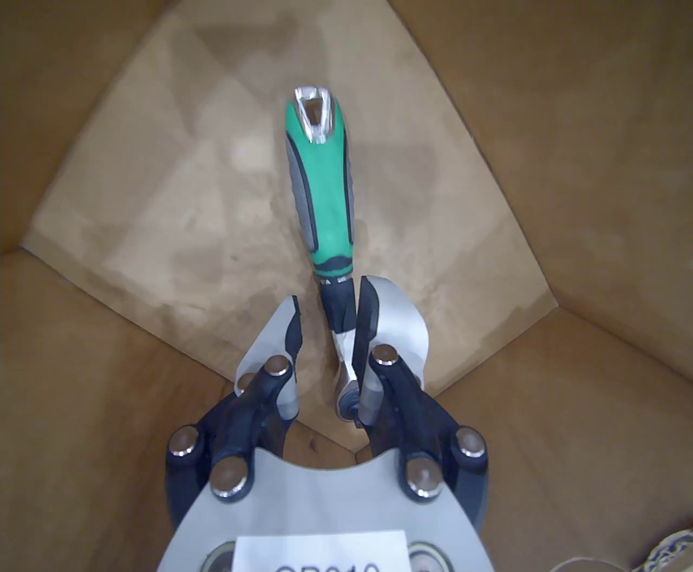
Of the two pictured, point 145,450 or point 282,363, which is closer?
point 282,363

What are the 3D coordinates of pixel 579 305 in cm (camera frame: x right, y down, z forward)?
(16.7, 1.2, 16.8)

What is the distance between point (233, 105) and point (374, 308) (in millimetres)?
116

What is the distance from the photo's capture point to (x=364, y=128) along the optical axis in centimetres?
13.1

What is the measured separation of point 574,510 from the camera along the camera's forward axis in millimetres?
127

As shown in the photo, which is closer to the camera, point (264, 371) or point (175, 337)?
point (264, 371)

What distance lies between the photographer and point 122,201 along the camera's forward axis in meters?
0.131

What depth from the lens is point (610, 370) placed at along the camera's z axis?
15.1cm

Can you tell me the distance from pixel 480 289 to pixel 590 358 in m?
0.084

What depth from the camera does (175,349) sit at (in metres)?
0.171

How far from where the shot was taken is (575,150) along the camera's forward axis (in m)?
0.090

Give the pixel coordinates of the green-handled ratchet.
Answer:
(319, 184)

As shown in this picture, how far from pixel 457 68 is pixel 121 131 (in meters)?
0.158

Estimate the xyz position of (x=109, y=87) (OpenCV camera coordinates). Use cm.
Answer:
(-9.6, -8.6, 10.2)

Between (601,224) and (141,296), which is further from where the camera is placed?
(141,296)

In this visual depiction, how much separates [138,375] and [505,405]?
0.243 meters

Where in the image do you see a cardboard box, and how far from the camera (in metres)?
(542, 163), 0.109 metres

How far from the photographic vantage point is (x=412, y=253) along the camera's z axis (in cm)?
16.5

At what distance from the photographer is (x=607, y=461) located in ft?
0.423
